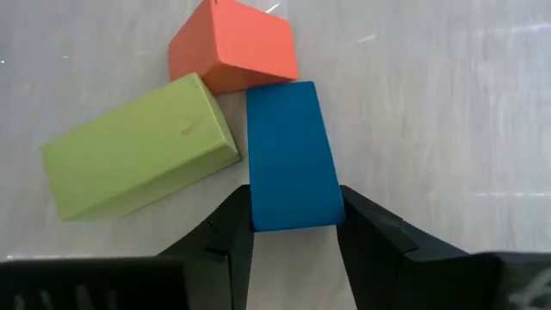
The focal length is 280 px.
[request] How should the yellow-green block seen at (126,158) be displaced, using the camera's left/right, up/down and forward/back directions, so that it sits where the orange block seen at (232,44) is? I need it in cm. Positive means right and down and forward. Format: JSON
[reply] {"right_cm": 3.5, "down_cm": -4.4, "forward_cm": 1.1}
[request] Taking the blue block seen at (295,189) as the reference point, is the yellow-green block seen at (126,158) to the right or to the left in the picture? Format: JSON
[reply] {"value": "left"}
[request] Which way, up or down in the image, would the orange block seen at (232,44) have to slide to end up at the blue block seen at (295,189)? Format: JSON
[reply] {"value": "down"}
[request] Is the blue block seen at (295,189) thinner than 7 cm in width? Format: JSON
[reply] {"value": true}
